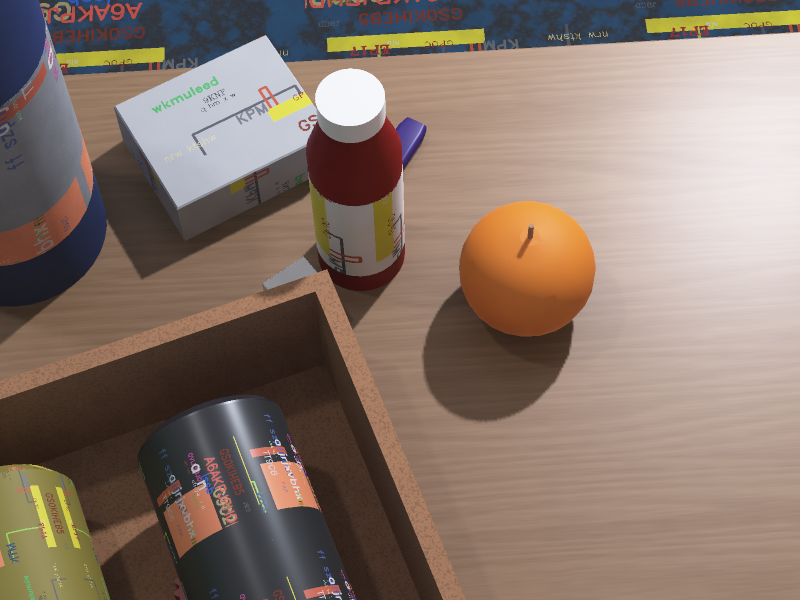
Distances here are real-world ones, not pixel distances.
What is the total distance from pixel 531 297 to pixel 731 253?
12.5 centimetres

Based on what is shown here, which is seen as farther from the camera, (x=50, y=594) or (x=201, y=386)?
(x=201, y=386)

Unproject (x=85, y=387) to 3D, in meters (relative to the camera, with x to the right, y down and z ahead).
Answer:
(-0.138, 0.038, 0.753)

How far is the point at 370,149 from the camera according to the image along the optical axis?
0.748m

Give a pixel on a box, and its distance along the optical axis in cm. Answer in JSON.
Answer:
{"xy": [221, 136], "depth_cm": 85.0}

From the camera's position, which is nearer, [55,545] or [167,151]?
[55,545]

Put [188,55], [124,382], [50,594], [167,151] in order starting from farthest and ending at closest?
[188,55] > [167,151] > [124,382] > [50,594]

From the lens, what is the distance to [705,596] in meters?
0.765

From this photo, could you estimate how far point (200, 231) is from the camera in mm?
857

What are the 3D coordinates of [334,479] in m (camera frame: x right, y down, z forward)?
(-0.030, 0.083, 0.792)

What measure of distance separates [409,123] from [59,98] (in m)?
0.200

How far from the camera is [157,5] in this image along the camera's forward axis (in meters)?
1.810

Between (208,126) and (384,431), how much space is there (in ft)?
0.693

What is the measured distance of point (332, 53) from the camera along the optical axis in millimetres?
1776

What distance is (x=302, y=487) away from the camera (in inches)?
28.37

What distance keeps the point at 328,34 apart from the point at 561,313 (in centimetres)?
104.5

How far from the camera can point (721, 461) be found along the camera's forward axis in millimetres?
796

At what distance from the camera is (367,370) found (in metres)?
0.738
